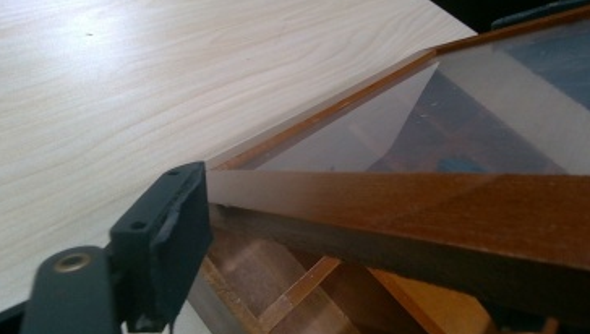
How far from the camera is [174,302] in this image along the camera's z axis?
0.079 meters

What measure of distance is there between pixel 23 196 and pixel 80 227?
36mm

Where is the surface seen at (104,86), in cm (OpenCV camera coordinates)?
(-13.9, -5.9, 25.2)

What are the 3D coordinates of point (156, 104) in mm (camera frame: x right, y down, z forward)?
(-103, -46, 257)

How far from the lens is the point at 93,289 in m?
0.060

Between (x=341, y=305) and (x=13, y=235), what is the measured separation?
0.590ft

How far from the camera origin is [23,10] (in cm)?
27.3

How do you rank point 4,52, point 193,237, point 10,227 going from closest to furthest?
point 193,237 < point 10,227 < point 4,52

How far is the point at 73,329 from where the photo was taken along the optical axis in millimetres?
52

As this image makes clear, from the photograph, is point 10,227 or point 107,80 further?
point 107,80

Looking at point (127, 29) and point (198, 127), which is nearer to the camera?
point (198, 127)

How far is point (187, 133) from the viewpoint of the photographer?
25.0cm

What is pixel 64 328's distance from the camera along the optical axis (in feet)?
0.172

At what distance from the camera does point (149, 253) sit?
0.070 m

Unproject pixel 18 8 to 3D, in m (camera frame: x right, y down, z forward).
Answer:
(-0.221, -0.126, 0.272)

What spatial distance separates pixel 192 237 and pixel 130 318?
0.074 feet

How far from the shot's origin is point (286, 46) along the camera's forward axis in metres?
0.352

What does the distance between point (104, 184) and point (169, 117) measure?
68 mm

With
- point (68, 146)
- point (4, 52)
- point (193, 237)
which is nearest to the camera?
point (193, 237)

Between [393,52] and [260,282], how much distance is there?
31.9 centimetres

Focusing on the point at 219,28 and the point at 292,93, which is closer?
the point at 292,93

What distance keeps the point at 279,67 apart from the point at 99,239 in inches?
8.39

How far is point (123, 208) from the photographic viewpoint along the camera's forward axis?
0.204 meters
